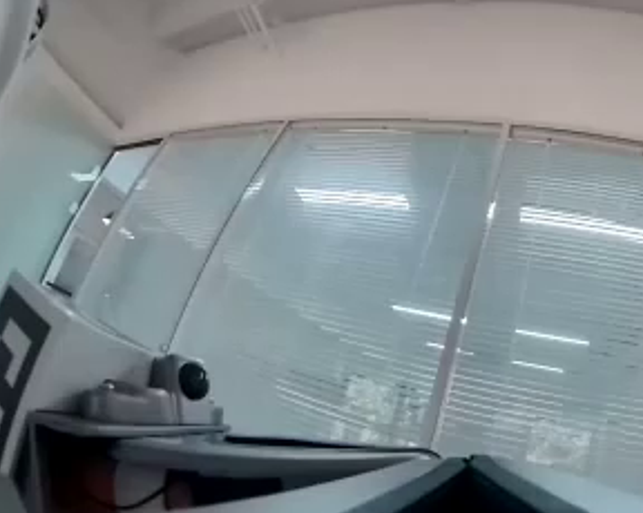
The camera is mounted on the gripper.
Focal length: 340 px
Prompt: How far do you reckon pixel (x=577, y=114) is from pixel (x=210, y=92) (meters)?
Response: A straight line from pixel (x=577, y=114) to pixel (x=210, y=92) would be 2.388 m long.

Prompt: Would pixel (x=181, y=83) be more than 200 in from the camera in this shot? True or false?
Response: False

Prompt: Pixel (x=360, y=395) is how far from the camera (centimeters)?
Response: Pixel (x=360, y=395) sits 93.5 cm from the camera.

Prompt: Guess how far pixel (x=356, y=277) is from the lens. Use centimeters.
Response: Looking through the camera, pixel (x=356, y=277) is about 114.6 cm away.

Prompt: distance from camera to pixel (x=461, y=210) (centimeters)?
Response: The estimated depth of pixel (x=461, y=210) from the camera is 110.0 cm.

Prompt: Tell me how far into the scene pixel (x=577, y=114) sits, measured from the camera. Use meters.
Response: Pixel (x=577, y=114) has a depth from the camera of 1.091 m.

